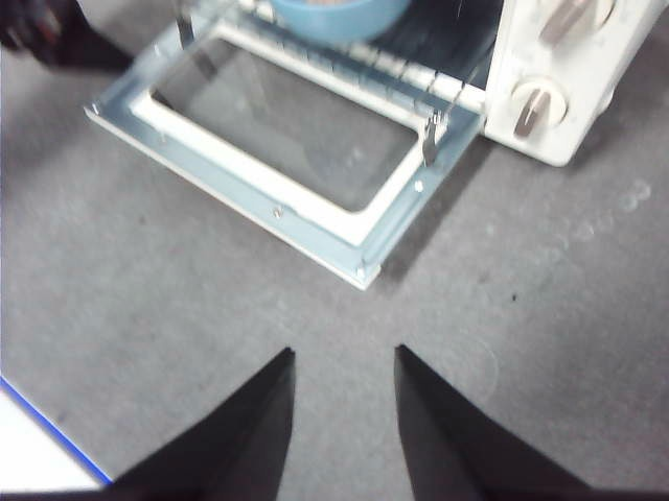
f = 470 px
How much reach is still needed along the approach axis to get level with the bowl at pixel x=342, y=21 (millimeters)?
roughly 219 mm
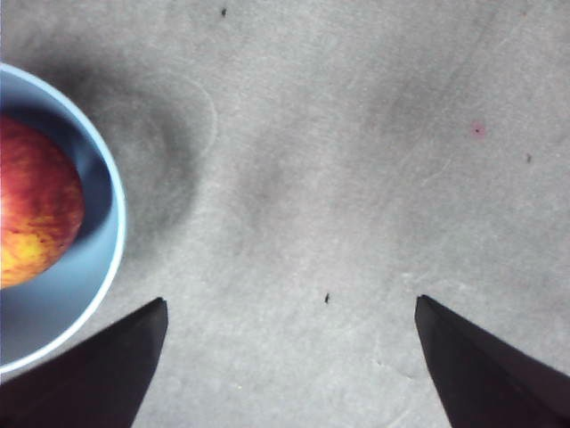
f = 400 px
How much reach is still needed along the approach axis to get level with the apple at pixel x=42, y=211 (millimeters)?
roughly 36 mm
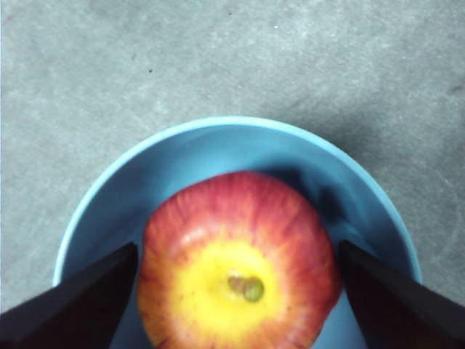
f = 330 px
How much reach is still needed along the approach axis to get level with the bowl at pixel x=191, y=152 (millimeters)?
roughly 18 mm
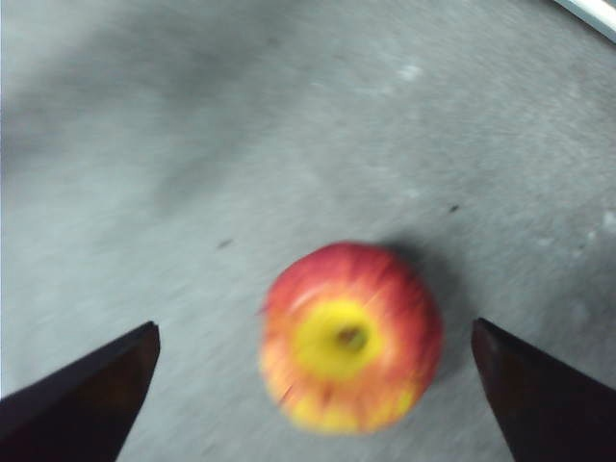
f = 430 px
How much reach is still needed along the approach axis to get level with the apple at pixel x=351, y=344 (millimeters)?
roughly 25 mm
